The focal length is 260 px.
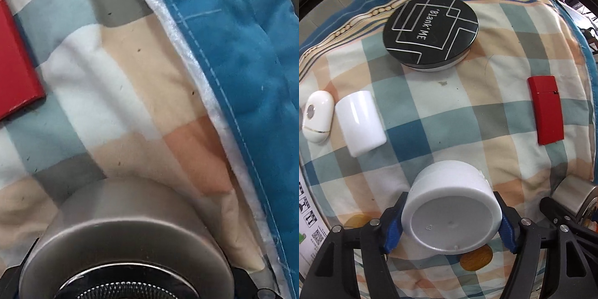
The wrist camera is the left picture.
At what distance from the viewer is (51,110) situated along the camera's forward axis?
0.315 feet

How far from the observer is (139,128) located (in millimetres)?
92

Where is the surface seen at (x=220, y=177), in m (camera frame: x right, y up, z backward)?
(0.027, -0.010, -0.094)

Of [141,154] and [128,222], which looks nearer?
[128,222]

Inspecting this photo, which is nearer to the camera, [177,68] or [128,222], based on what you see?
[128,222]

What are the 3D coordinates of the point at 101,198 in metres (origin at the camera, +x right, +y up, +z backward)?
(-0.015, -0.016, -0.081)

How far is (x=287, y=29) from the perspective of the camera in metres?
0.100

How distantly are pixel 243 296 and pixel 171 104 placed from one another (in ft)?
0.232

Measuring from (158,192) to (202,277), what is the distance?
0.033 m

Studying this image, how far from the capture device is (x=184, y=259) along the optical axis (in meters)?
0.067

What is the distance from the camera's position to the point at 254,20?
89 mm

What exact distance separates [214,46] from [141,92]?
0.100ft

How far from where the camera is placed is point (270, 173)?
0.092m

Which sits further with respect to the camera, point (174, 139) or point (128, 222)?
point (174, 139)

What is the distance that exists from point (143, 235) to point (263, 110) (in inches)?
2.46

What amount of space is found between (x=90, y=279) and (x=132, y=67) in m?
0.068

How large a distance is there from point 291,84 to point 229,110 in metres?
0.042

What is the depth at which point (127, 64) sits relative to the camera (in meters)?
0.085

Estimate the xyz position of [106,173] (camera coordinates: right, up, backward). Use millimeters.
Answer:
(-17, -9, -101)

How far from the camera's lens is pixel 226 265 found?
6.9 centimetres

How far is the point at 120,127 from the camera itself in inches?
3.67
